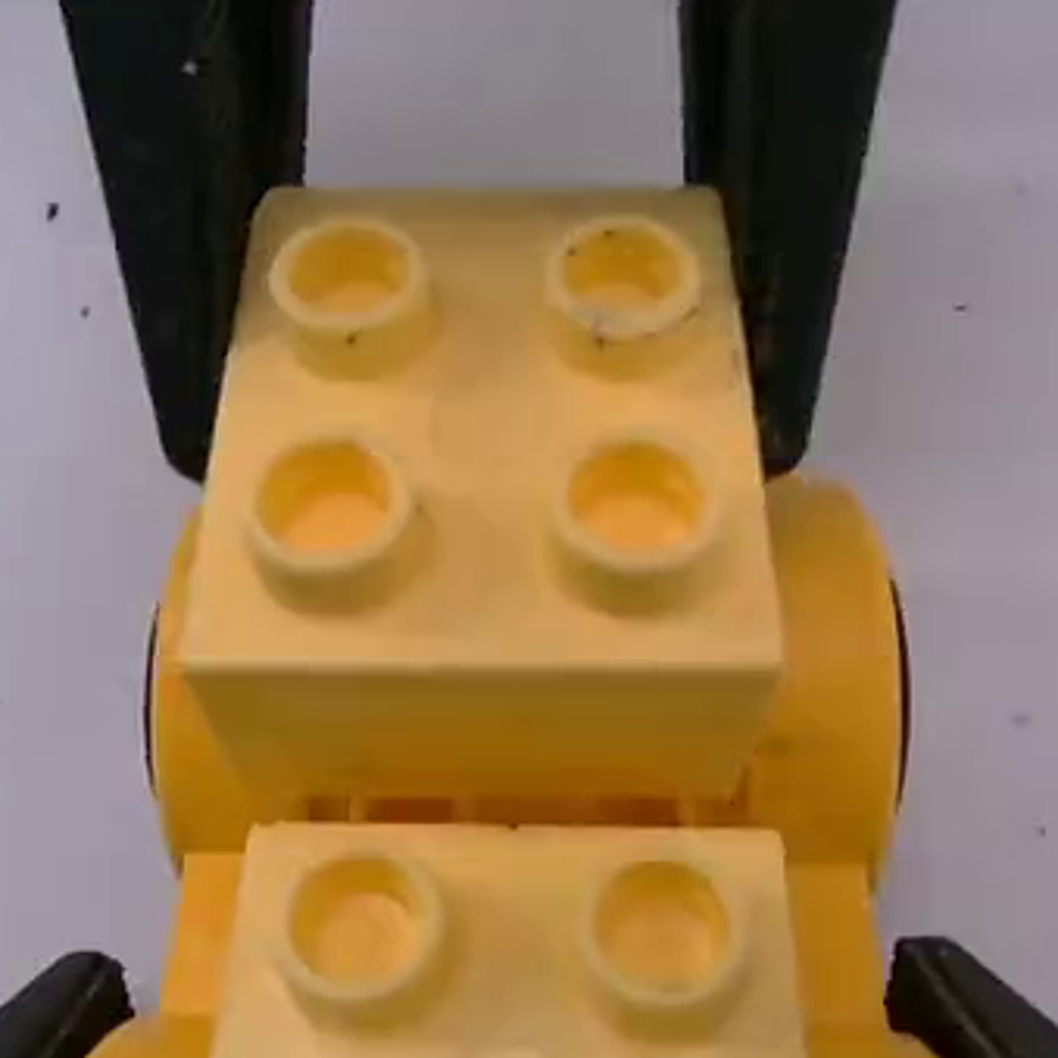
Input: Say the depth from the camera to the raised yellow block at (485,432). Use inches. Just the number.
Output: 2.7
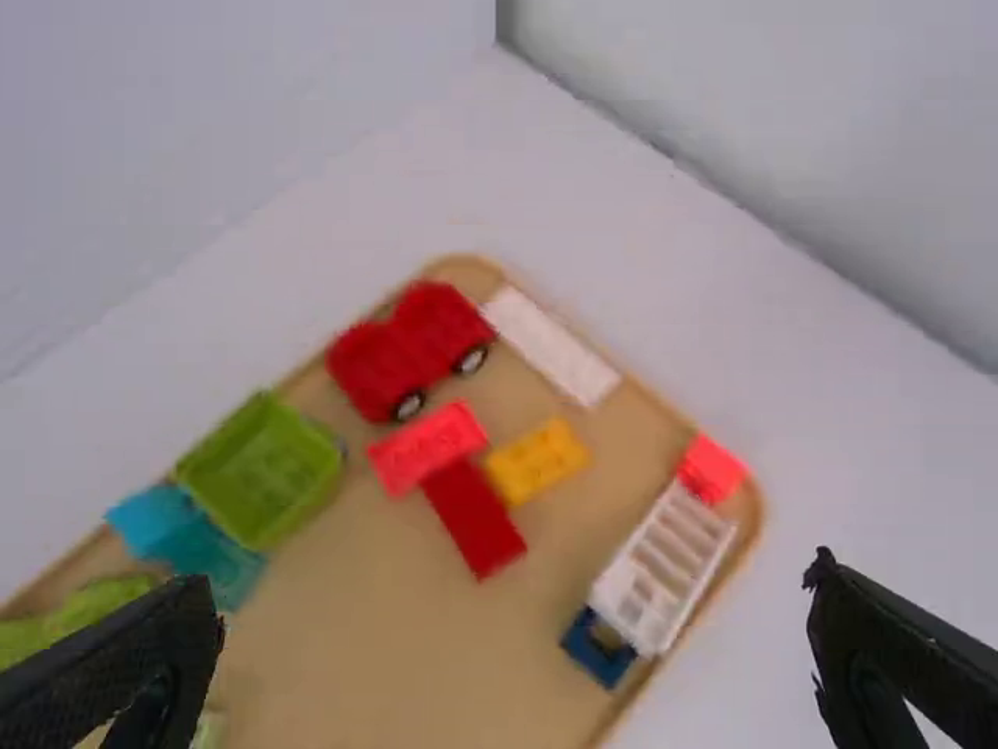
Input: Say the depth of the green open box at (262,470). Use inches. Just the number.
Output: 13.4
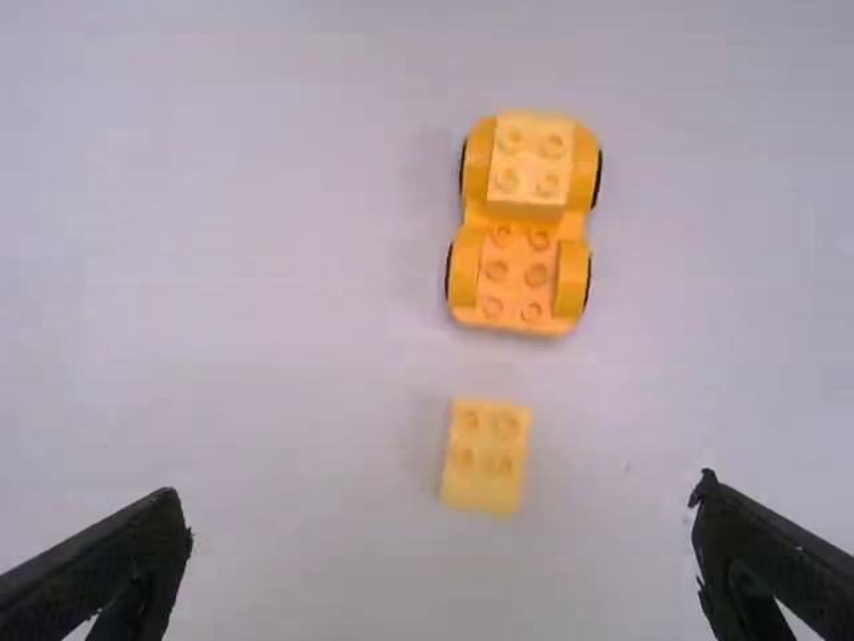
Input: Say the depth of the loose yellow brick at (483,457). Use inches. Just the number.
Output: 8.3
